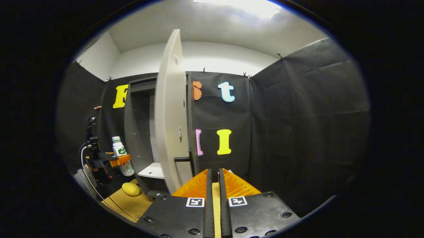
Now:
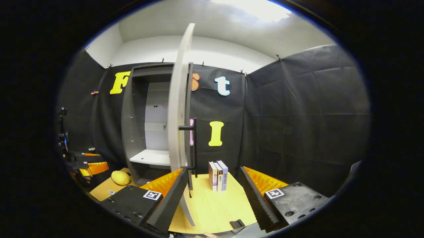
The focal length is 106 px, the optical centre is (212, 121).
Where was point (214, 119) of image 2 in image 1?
[221, 127]
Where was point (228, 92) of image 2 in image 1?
[233, 97]
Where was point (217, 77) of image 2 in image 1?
[220, 83]
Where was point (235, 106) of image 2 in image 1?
[241, 112]
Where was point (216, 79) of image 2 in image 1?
[219, 85]
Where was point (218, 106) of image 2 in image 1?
[223, 113]
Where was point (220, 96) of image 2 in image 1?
[225, 102]
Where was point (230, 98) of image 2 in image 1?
[236, 104]
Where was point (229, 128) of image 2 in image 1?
[237, 135]
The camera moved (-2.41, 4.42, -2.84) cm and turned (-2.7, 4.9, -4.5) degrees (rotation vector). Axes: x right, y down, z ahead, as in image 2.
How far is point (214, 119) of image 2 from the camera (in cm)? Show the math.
Match in image 1: (221, 127)
Lens distortion: small
With the camera's turn undone = (221, 127) rotated by (2.7, -4.9, 4.5) degrees = (212, 122)
Shift in y = 122 - 119 = 3 px, too small to triangulate
Depth by eye ≈ 110.2 cm
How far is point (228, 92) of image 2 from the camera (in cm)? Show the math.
Match in image 1: (233, 97)
Lens distortion: too large to triangulate
Depth by eye ≈ 115.6 cm
